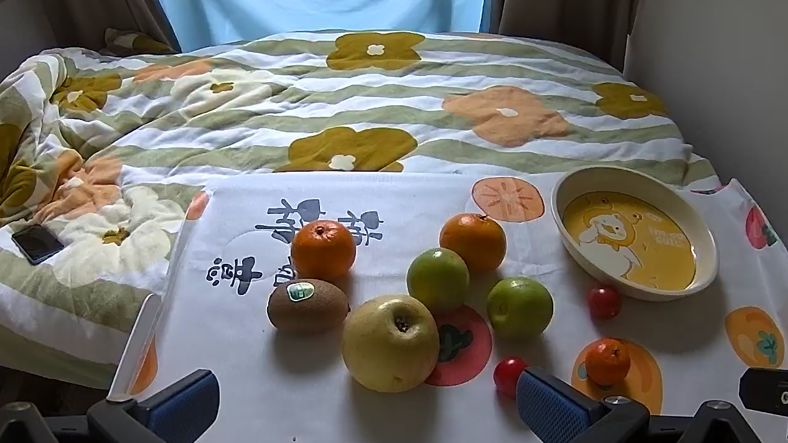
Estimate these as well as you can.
**Question:** In the camera's view, should the gripper head right or left to get from the yellow apple to the phone?
(1) left (2) right
**Answer:** (1) left

**Question:** If a person described the phone as being to the left of the yellow apple here, did they get it right?
(1) yes (2) no
**Answer:** (1) yes

**Question:** Which of the kiwi or the phone could the wrist camera touch with a shorter straight move?
(1) the kiwi (2) the phone
**Answer:** (1) the kiwi

**Question:** If you index the photo as a matrix with rows counted from the top, does the yellow apple sit in a later row than the phone?
(1) yes (2) no
**Answer:** (1) yes

**Question:** Does the yellow apple fall short of being as close to the camera as the phone?
(1) no (2) yes
**Answer:** (1) no

